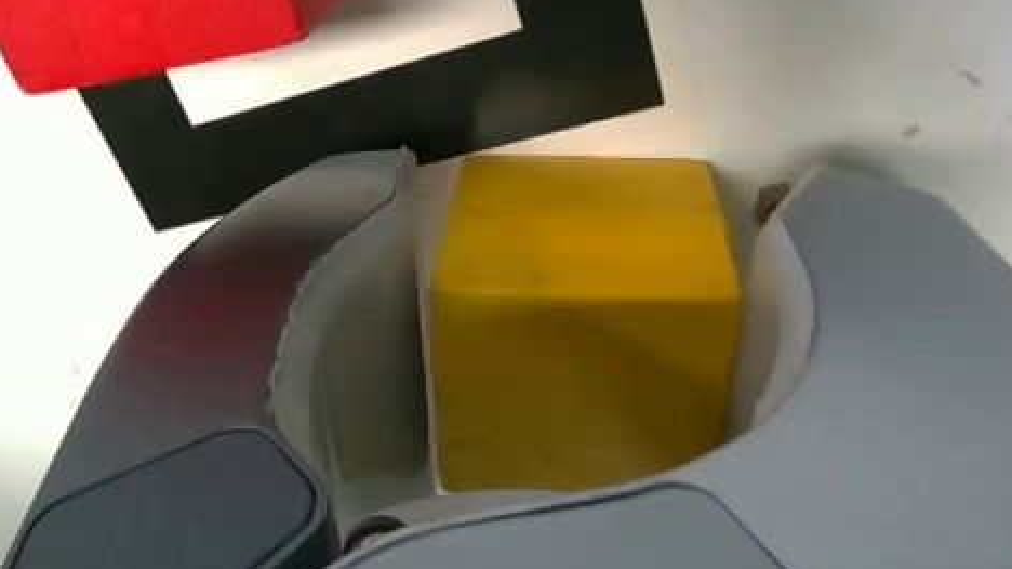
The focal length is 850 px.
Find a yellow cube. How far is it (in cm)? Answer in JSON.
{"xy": [582, 284], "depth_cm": 11.1}
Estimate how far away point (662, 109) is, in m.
0.135
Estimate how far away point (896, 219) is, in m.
0.090
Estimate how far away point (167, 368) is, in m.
0.083
